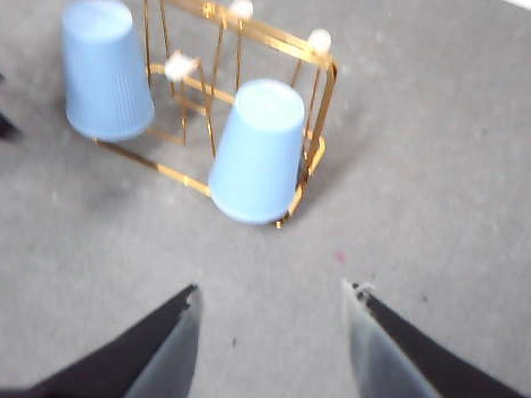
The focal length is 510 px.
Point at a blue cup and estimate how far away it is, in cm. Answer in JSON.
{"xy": [109, 109], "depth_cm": 46.0}
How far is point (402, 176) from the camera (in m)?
0.560
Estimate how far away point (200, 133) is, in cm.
55.7
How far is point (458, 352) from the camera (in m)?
0.463
